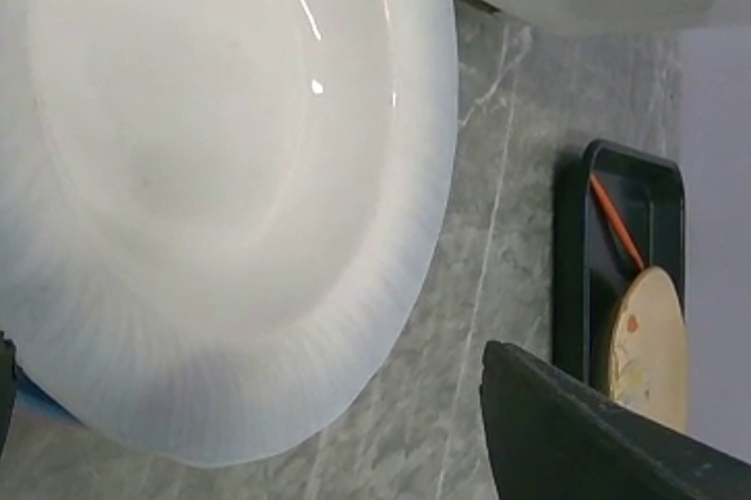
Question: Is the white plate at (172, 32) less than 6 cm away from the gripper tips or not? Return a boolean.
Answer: False

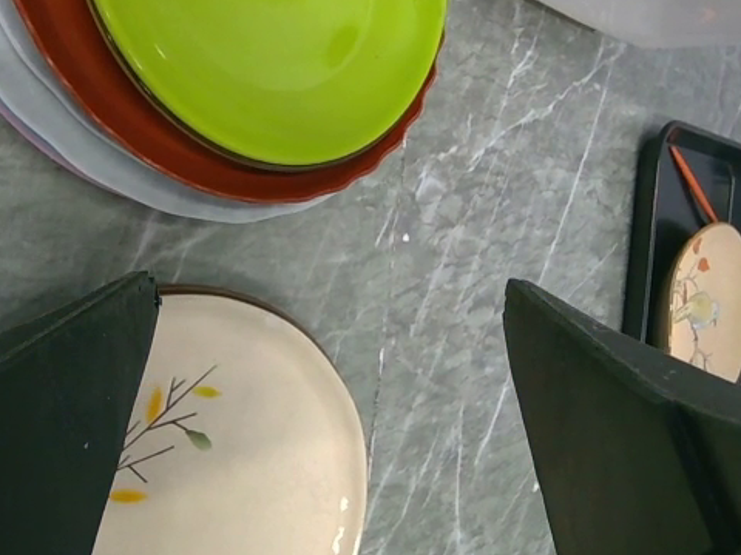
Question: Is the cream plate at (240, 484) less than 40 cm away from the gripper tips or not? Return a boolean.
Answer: True

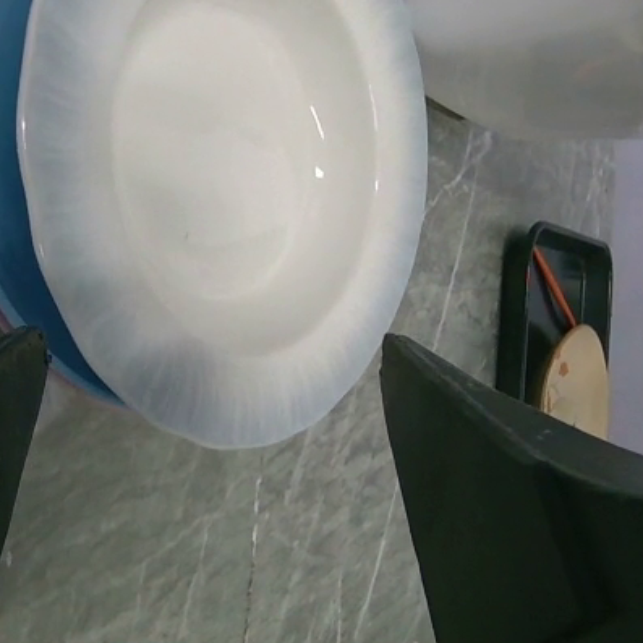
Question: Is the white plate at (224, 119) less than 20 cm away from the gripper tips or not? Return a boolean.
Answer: True

